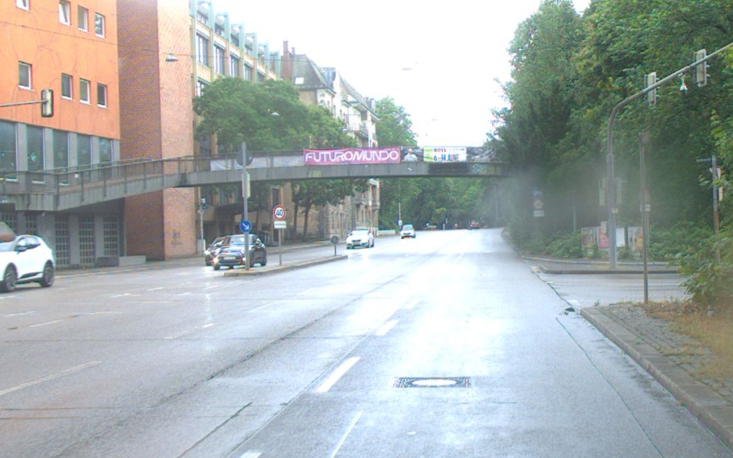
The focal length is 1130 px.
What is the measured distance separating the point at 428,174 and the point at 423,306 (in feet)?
159

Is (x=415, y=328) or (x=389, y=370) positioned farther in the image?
(x=415, y=328)

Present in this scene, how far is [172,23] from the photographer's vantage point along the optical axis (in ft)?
260

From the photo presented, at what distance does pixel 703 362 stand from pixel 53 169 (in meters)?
55.9

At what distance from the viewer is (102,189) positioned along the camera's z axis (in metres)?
61.2

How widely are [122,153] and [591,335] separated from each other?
6382cm

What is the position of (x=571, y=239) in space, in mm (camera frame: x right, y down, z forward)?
(9880, 490, 53968)

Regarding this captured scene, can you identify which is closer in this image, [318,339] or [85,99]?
[318,339]

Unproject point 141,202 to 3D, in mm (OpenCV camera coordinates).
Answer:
(-14693, -1672, 76576)

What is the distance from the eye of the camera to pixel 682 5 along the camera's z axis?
161ft

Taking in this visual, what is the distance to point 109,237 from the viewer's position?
69.7 meters

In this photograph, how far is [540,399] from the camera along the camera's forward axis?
33.5 feet

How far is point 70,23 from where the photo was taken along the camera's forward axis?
216 feet

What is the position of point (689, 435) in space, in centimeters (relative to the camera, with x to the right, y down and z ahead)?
(241, 147, 824)

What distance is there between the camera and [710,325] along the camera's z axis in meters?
15.7

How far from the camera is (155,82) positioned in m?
76.5

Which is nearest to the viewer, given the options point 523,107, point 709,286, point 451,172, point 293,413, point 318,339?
point 293,413

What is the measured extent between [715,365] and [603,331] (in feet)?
19.9

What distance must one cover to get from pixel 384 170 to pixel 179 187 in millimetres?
12613

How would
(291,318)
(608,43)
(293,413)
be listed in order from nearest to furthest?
(293,413) < (291,318) < (608,43)

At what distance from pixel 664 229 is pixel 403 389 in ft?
148

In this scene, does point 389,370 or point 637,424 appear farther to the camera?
point 389,370

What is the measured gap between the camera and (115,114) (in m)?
70.6
